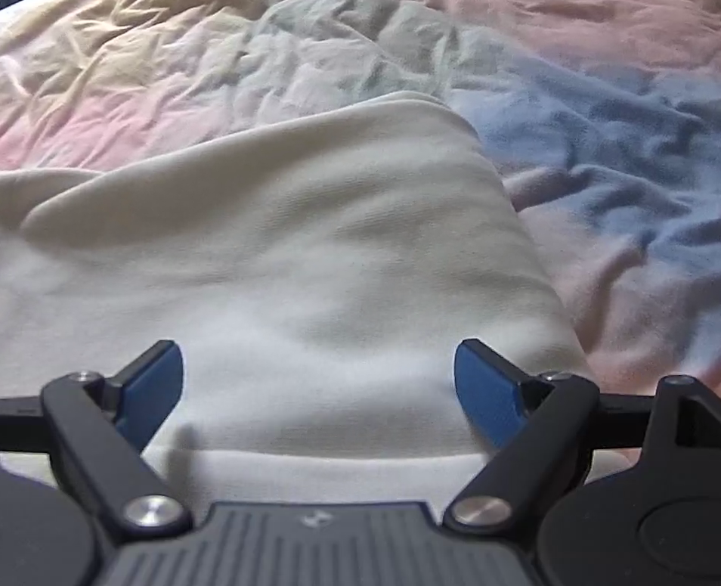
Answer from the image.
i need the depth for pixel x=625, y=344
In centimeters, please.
20.5
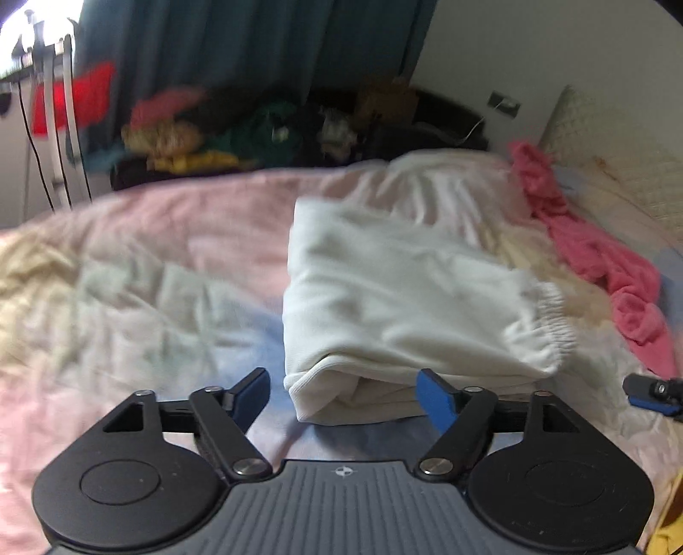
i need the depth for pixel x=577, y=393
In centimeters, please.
34.8
